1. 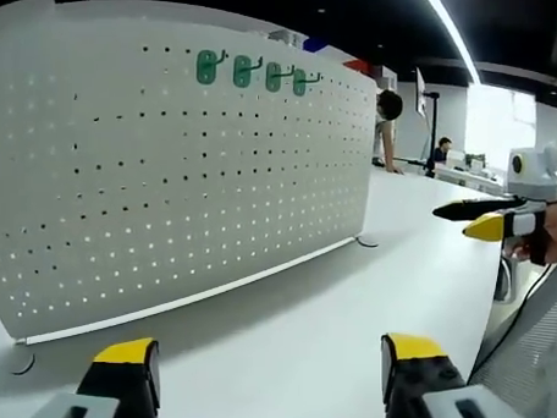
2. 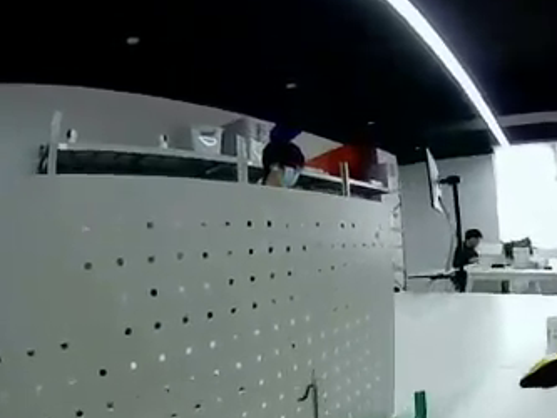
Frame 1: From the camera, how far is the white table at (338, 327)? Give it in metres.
~0.315 m

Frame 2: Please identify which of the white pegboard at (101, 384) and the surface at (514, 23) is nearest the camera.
the white pegboard at (101, 384)

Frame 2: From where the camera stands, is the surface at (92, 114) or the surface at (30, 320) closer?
the surface at (30, 320)

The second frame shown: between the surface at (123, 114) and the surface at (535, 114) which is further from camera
the surface at (535, 114)

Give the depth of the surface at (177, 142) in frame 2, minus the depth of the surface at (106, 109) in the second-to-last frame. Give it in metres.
2.920 m

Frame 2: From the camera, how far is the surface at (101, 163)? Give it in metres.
~2.350 m

